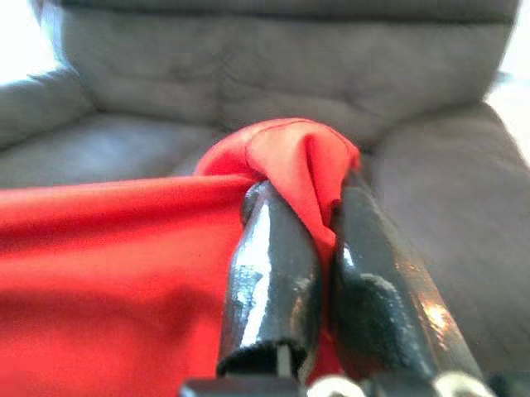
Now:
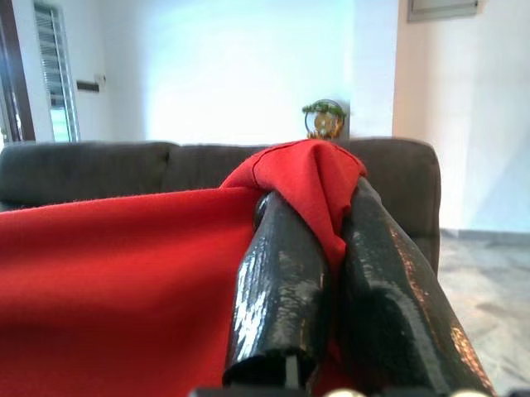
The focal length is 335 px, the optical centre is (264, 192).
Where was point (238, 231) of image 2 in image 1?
moved
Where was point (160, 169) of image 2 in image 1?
out of view
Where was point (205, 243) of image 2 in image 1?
moved
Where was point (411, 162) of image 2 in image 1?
out of view
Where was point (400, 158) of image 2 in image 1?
out of view
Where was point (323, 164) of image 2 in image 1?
on the gripper
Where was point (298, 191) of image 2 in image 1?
moved
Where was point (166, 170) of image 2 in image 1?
out of view
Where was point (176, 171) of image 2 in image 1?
out of view
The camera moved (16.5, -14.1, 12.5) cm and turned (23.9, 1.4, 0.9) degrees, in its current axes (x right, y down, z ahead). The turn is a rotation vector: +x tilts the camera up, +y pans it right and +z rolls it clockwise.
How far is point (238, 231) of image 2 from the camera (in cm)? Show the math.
Match in image 1: it moved, so can't triangulate
Depth by eye: about 9.0 cm
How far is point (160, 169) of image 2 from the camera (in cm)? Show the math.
Match in image 1: out of view, so can't triangulate
Depth by eye: about 91.2 cm
